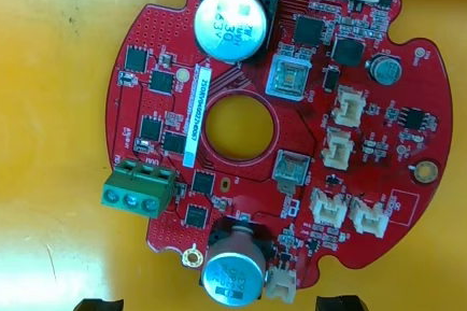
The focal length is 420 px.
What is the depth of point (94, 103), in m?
0.118
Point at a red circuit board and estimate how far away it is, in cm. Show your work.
Location: (388, 174)
Edge pixels: (113, 73), (446, 156)
Span in the image = √((446 − 113)² + (156 − 73)²) = 343 px
Real span ≈ 9.0 cm
Depth = focal length × real span ÷ span in the image = 420 × 9.0 ÷ 343 = 11.0 cm
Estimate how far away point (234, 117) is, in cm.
11.3
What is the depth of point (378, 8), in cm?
10.1
